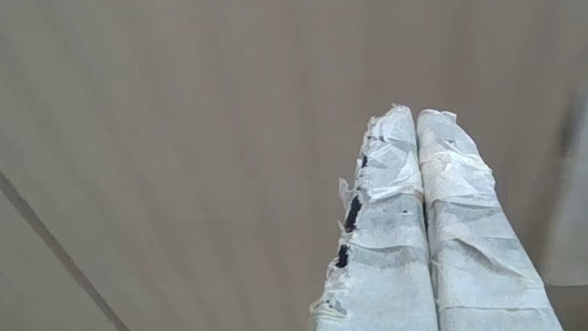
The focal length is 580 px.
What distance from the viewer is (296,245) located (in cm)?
48.6

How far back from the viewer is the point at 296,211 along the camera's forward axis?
1.470 feet

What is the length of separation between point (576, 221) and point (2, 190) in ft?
1.491

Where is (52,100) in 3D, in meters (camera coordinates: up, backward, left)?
(0.041, -0.389, 0.153)

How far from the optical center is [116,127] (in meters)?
0.400

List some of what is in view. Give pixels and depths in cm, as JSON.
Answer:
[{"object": "cabinet door", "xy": [197, 60], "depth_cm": 34.1}]

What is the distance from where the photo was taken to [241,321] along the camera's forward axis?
62.8 cm

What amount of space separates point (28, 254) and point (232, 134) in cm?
28.8

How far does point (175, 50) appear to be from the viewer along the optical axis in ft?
1.108

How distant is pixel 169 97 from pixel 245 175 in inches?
3.26

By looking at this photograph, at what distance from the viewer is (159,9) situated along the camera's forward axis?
31.7cm

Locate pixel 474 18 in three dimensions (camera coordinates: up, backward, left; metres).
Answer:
(0.076, -0.288, -0.094)

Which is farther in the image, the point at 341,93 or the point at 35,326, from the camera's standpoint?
the point at 35,326

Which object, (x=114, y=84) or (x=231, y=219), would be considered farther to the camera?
(x=231, y=219)

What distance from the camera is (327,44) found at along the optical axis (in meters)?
0.317

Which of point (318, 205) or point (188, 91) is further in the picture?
point (318, 205)

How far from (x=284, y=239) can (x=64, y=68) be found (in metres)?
0.214

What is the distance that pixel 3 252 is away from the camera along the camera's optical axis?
56.7 centimetres
